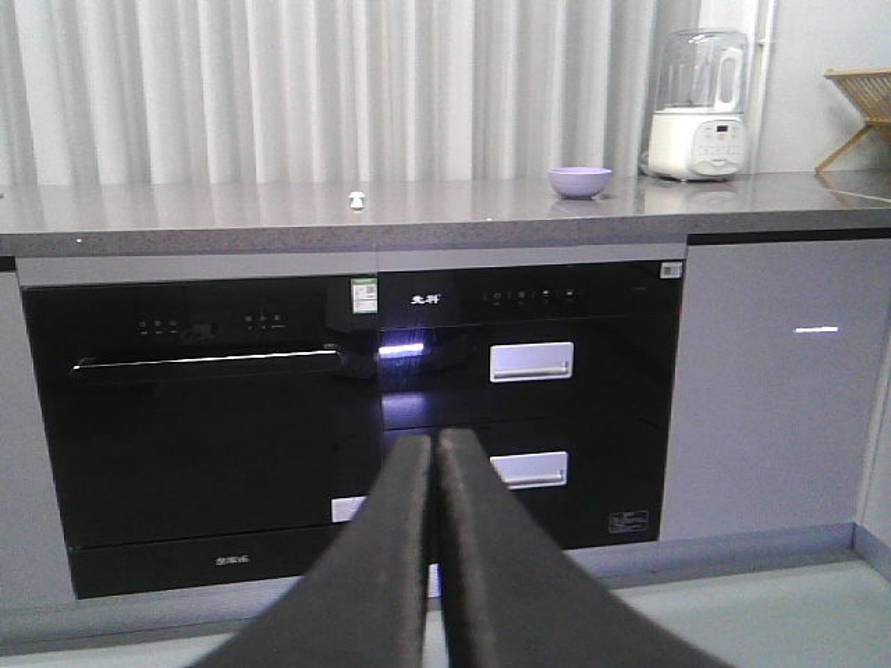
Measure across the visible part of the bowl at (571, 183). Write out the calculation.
Actual size ≈ 11.8 cm
Edges: (550, 183), (607, 183)
Size in pixels = 607 − 550 = 57 px
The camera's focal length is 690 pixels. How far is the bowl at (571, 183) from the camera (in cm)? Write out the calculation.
Distance from the camera = focal length × actual size / size in pixels = 690 × 11.8 / 57 = 142.8 cm
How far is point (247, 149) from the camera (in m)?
1.76
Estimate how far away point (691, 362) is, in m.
1.36
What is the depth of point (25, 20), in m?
1.59
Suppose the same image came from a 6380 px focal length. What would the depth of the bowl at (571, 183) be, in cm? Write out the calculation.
Distance from the camera = focal length × actual size / size in pixels = 6380 × 11.8 / 57 = 1320.8 cm
